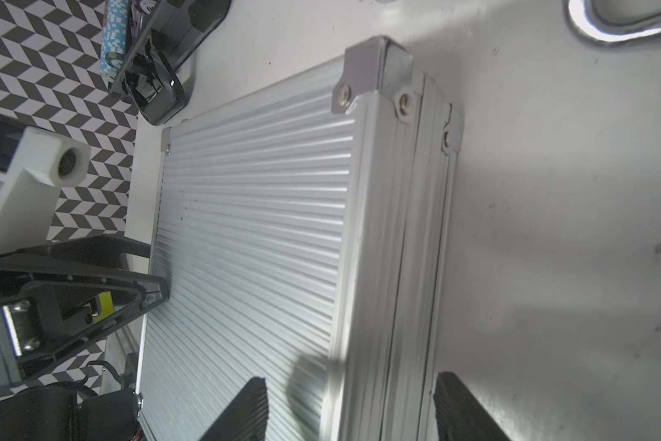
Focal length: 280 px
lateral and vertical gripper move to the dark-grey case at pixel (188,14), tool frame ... left: 6 inches; up: 5 inches
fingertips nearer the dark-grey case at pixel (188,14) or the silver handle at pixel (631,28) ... the silver handle
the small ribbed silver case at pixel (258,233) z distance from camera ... 5 inches
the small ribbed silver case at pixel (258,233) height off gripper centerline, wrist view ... up: 1 inch
